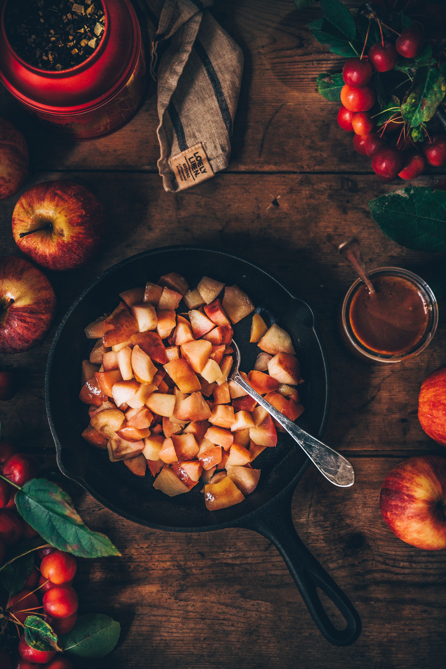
### Give the depth of the fabric label tag at (191, 166) relative to the camera. I need it in meters. Round it.
Somewhere near 0.48 m.

### What depth would a depth sensor at the camera report for the silver spoon at (303, 438)? I need it in meters. Round it.
Depth: 0.43 m.

### quick check: the cast iron skillet at (272, 460) or the skillet handle at (305, 569) closer to cam?
Closer: the skillet handle

### Estimate depth: the red apple at (59, 225). I need it in meters. Round it.
0.44 m, roughly.

### Please report the distance between the lens and the spot at (294, 349). I need it in meters. Round it.
Looks like 0.48 m.

### Is the separation between the spot at (28, 269) and the camera under 0.9 m? (yes/no)
yes

